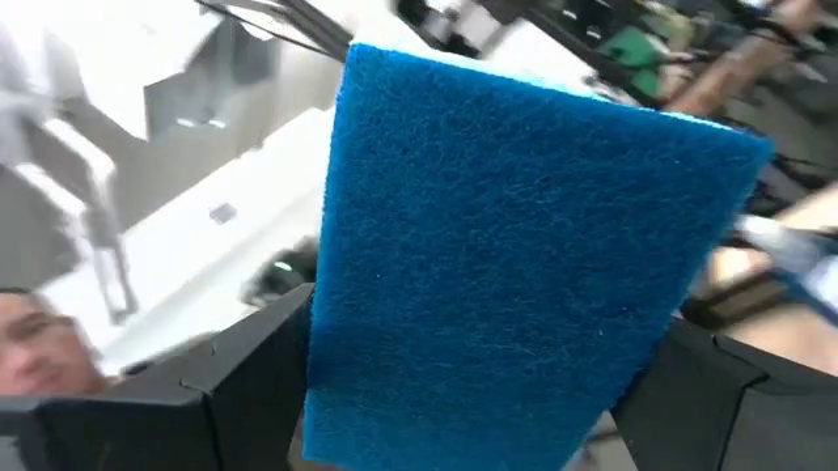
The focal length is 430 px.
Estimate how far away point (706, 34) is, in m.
1.331
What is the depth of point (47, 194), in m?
2.366
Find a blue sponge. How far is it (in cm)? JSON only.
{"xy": [525, 262], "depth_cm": 7.1}
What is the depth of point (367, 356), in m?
0.082
